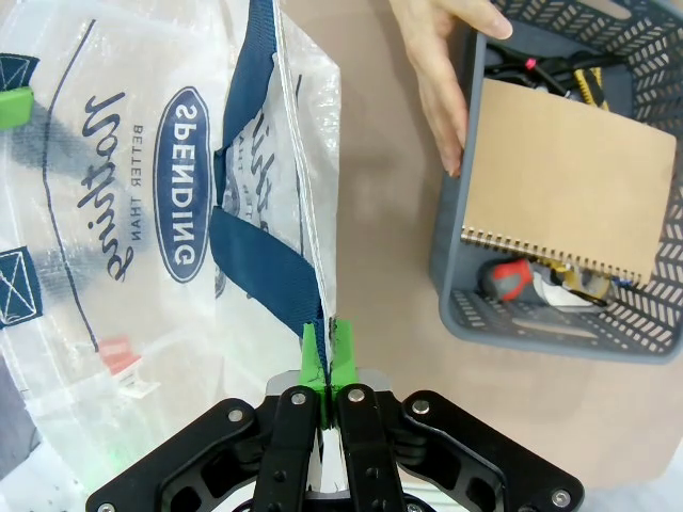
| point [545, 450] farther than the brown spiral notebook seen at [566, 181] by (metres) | 0.09 |
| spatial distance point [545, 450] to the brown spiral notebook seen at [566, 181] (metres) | 0.32 |
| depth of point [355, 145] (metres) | 0.35 |
